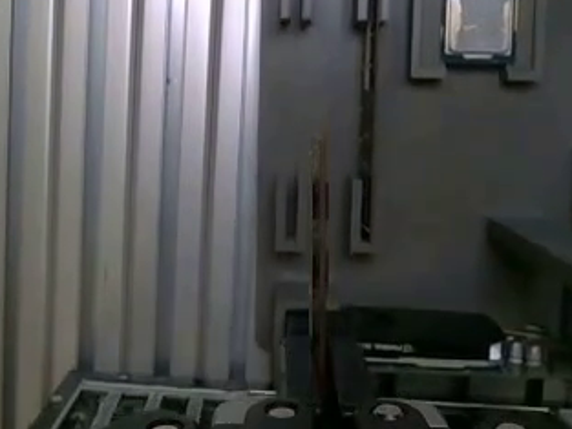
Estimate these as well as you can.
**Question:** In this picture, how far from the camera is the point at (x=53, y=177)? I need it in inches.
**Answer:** 14.4

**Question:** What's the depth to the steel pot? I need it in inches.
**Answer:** Not in frame.

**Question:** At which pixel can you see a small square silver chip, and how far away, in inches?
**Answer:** (x=479, y=22), 13.5 inches

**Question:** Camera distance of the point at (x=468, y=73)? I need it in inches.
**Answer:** 14.1

